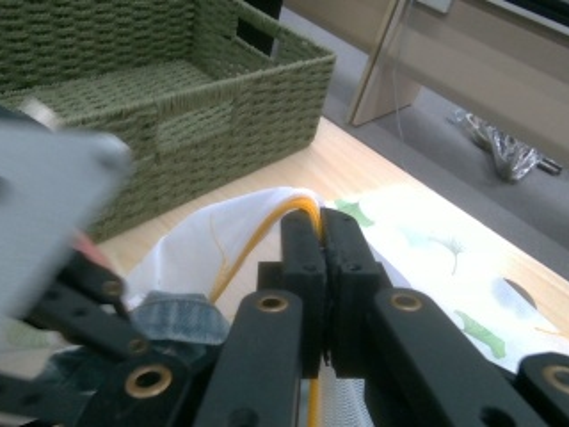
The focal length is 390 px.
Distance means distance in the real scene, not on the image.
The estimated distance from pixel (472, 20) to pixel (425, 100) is thirty-nine inches.
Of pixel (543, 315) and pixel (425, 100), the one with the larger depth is pixel (425, 100).
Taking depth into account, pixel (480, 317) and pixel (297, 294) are fourteen inches apart.
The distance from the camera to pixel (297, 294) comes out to three inches.
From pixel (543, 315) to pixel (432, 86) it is fifty-five inches.
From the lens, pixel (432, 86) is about sixty-three inches away.
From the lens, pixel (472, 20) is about fifty-five inches away.
